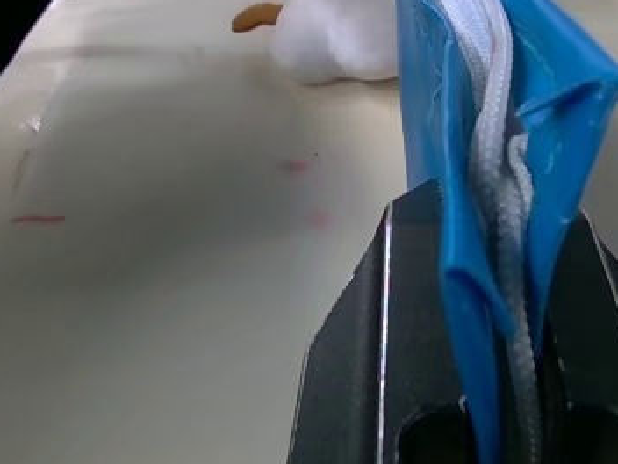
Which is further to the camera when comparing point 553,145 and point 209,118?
point 209,118

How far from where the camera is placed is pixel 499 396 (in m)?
0.062

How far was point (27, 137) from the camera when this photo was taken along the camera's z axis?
276 millimetres

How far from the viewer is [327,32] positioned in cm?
25.5

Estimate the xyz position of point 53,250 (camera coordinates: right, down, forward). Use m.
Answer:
(-0.078, 0.005, 0.225)

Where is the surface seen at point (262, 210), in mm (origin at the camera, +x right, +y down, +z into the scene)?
(-14, -7, 226)

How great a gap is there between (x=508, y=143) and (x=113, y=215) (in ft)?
0.591

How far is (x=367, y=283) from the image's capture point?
0.070 m

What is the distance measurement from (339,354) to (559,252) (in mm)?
25

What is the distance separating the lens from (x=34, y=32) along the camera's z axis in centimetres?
34.4

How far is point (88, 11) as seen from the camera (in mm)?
362

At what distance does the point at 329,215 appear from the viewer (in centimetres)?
22.0

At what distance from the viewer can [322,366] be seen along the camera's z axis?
6.5 cm

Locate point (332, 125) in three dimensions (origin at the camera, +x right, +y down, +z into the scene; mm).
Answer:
(9, -40, 259)

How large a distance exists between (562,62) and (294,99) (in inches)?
8.21

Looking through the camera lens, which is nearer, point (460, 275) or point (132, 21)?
point (460, 275)

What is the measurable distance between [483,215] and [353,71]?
195 mm

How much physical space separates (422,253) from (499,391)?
1.6 centimetres

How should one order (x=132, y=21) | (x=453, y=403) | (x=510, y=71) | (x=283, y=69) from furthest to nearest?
1. (x=132, y=21)
2. (x=283, y=69)
3. (x=510, y=71)
4. (x=453, y=403)

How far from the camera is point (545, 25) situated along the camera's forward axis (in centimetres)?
8.0

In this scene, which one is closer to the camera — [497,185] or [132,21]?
[497,185]

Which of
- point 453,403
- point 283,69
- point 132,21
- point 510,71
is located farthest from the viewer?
point 132,21

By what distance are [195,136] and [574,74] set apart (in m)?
0.207
